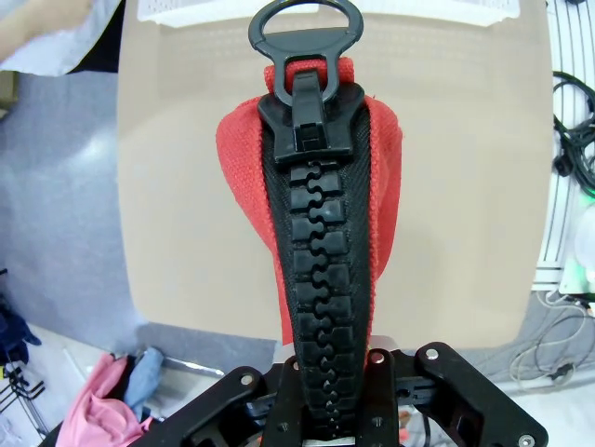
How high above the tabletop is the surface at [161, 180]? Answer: ~0 mm
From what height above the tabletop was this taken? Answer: ~404 mm
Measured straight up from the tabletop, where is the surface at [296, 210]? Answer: ~326 mm
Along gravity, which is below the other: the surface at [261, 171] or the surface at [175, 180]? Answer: The surface at [175, 180]
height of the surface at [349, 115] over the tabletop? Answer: ~307 mm
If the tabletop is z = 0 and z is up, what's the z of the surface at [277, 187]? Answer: ~317 mm
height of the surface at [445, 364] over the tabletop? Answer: ~314 mm
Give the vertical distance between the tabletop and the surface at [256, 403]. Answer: ~327 mm
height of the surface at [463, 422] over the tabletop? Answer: ~333 mm
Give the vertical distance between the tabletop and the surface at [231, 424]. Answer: ~333 mm
